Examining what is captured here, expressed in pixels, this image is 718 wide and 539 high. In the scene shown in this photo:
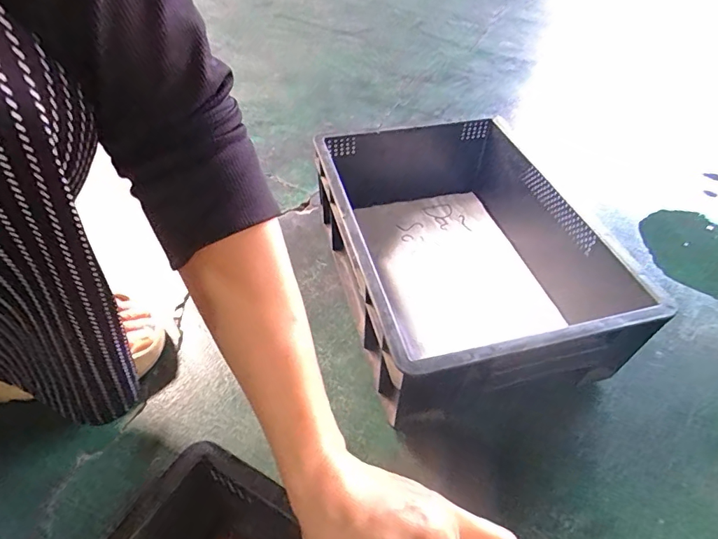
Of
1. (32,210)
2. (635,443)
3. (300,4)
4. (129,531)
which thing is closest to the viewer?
(32,210)

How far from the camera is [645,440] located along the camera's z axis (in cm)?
42.1

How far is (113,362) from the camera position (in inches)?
12.17

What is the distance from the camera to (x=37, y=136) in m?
0.18

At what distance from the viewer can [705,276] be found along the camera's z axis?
0.59 metres

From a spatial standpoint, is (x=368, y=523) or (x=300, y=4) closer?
(x=368, y=523)

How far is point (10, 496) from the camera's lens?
0.37 metres

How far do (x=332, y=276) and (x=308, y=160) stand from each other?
0.27 meters

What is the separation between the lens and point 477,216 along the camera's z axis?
0.63m

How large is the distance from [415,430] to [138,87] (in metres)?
0.35

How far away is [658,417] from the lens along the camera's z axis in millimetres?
438

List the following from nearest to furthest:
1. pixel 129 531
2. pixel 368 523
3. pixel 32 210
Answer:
1. pixel 32 210
2. pixel 368 523
3. pixel 129 531

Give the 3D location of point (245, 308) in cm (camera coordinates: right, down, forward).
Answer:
(-6.2, 2.1, 24.3)

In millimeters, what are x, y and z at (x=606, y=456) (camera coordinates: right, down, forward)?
(226, 171, 409)

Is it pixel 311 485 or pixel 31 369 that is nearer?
pixel 311 485

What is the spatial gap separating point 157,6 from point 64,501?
15.42 inches

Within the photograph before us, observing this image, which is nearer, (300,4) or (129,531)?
(129,531)

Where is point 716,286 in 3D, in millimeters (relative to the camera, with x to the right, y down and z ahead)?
(462, 22, 576)

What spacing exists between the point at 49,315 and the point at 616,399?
48.8 centimetres

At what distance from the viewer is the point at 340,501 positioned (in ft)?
0.76

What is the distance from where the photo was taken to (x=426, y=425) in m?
0.41

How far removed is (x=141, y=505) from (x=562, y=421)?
359 millimetres

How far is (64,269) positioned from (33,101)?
9.2cm
